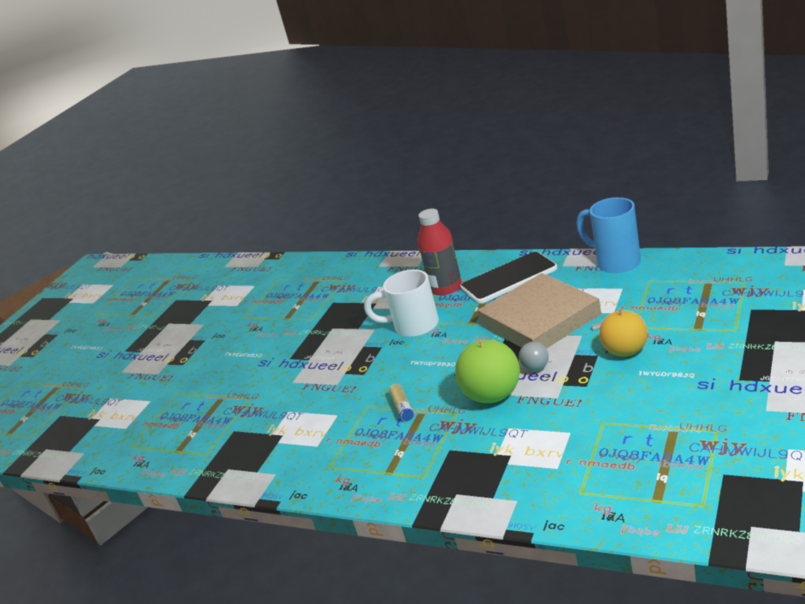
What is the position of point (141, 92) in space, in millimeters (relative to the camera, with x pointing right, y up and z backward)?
(-1785, 1431, -6472)

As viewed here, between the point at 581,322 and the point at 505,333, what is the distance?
10.7 cm

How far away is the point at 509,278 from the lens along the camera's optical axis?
1484 mm

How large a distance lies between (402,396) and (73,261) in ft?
10.952

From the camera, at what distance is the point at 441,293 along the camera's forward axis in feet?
4.926

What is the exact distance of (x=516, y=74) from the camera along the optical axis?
16.407ft

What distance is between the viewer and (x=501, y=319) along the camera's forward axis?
4.436 feet

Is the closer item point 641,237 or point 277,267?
point 277,267

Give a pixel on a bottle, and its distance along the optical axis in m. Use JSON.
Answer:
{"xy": [438, 254], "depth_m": 1.464}

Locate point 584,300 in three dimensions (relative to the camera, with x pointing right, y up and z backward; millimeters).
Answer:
(258, 2, -1344)

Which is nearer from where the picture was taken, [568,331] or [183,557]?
[568,331]

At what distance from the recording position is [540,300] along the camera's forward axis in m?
1.370

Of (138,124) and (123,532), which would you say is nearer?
(123,532)

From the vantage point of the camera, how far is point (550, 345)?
4.322ft

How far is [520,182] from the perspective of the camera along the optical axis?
12.695 ft

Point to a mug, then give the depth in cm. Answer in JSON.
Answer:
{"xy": [407, 306], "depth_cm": 139.4}

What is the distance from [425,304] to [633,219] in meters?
0.333

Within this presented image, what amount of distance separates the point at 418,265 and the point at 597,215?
0.321 metres

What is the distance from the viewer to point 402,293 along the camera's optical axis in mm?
1384
